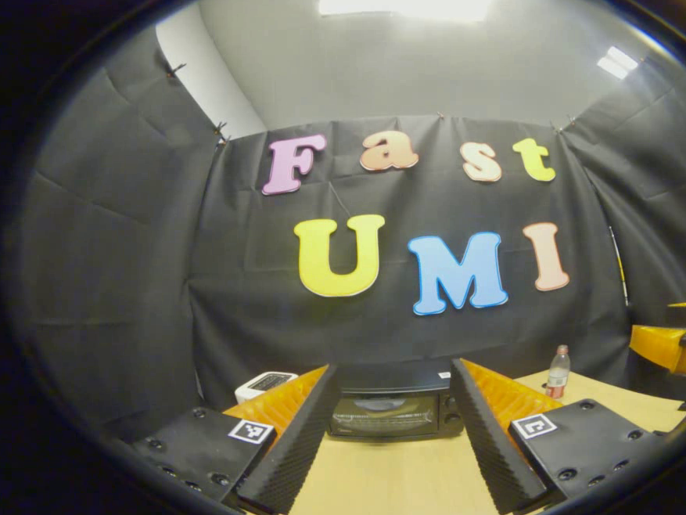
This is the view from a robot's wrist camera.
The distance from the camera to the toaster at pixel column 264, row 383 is 63.4 cm.
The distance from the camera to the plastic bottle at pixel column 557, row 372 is 45.5 cm.
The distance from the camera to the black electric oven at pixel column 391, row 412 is 48.7 cm.
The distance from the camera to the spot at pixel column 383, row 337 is 84.7 cm.
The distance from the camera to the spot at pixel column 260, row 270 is 99.0 cm.
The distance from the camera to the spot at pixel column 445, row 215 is 92.8 cm.
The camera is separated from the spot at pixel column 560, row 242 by 76.1 cm.
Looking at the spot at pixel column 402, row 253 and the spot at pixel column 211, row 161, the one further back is the spot at pixel column 211, row 161.
